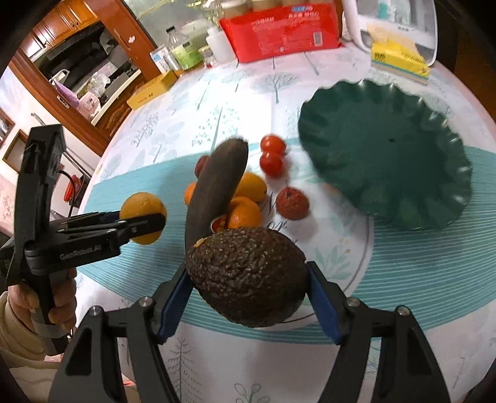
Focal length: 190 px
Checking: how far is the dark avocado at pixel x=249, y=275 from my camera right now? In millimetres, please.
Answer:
82 mm
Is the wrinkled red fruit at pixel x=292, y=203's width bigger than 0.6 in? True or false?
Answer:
true
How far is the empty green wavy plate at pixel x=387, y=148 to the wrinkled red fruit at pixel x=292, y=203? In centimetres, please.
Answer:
14.0 cm
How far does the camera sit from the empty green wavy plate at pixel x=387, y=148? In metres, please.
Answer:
0.168 m
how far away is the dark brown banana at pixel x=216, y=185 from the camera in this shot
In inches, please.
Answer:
5.5 in
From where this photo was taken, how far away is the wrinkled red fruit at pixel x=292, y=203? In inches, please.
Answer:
6.4 in
